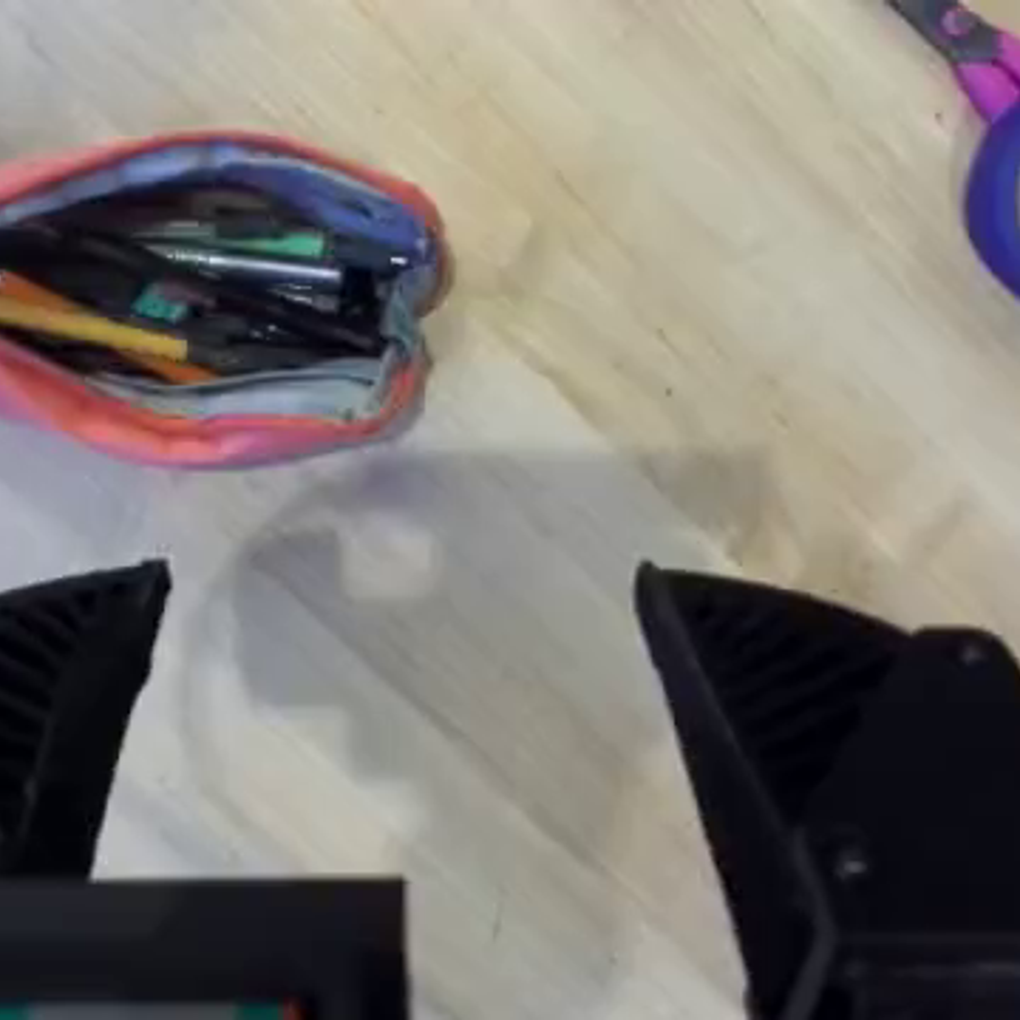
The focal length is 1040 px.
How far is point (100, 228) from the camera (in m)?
0.381
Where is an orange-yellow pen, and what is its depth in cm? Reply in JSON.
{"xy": [63, 321], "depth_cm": 37.6}
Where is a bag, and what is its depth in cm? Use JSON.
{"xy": [140, 284], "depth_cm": 38.9}
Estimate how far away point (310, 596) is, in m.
0.430
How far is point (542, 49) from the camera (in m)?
0.425
